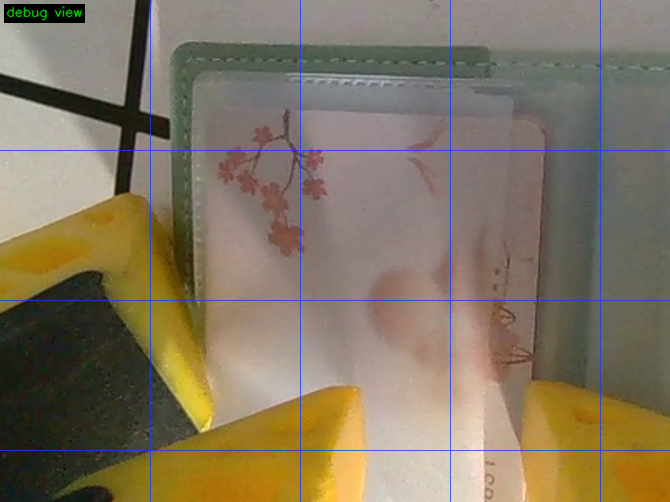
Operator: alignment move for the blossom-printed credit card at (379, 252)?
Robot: Left by 1.0 centimetres, then up by 1.4 centimetres
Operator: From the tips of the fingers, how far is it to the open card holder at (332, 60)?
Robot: 5.8 centimetres
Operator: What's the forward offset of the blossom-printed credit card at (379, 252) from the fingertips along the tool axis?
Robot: 2.1 centimetres
